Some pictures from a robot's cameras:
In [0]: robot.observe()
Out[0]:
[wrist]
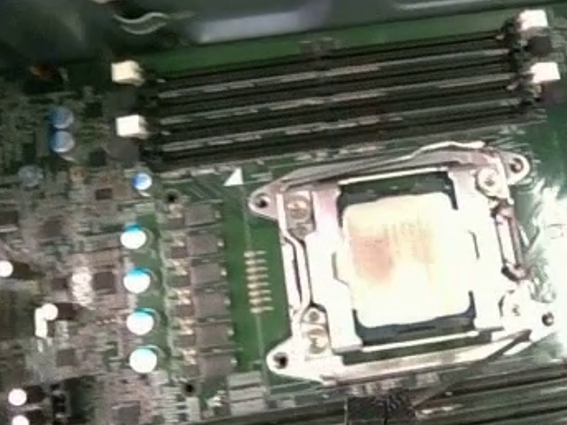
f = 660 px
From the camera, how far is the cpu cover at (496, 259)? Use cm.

22.4 cm

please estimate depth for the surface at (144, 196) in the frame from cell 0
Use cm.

24.1 cm

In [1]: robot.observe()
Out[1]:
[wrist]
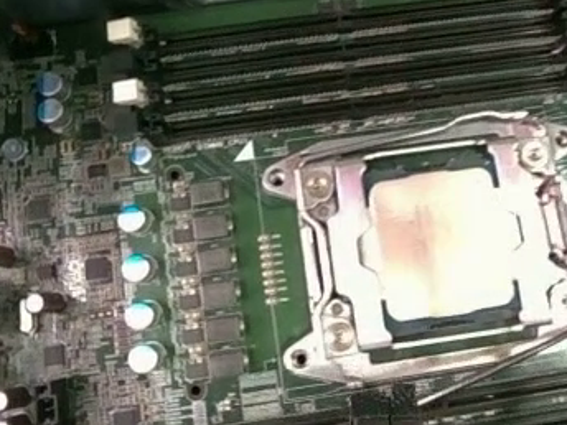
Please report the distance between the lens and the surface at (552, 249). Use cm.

19.6 cm

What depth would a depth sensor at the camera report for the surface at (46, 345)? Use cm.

20.7 cm

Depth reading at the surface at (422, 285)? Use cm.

19.5 cm

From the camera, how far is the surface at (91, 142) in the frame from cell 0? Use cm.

24.5 cm

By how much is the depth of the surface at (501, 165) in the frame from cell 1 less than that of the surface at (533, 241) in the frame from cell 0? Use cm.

3.1 cm

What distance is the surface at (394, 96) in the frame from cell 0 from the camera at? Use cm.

23.8 cm

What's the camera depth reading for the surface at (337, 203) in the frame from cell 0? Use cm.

23.2 cm

